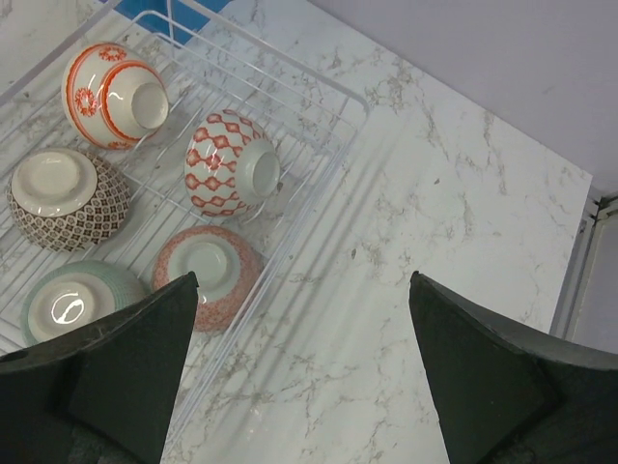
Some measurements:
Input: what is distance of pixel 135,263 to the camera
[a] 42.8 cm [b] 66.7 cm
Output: a
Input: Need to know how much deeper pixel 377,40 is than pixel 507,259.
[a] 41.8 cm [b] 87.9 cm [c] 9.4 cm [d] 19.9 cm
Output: c
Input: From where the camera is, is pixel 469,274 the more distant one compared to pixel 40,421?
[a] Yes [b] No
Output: a
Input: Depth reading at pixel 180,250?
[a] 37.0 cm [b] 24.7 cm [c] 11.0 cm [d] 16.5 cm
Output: a
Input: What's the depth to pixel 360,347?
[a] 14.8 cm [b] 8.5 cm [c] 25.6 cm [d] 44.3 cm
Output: d
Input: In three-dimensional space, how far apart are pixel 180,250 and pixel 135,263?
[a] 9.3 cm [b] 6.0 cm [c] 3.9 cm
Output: a
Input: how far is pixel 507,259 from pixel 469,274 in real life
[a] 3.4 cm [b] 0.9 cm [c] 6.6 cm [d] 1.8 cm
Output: c
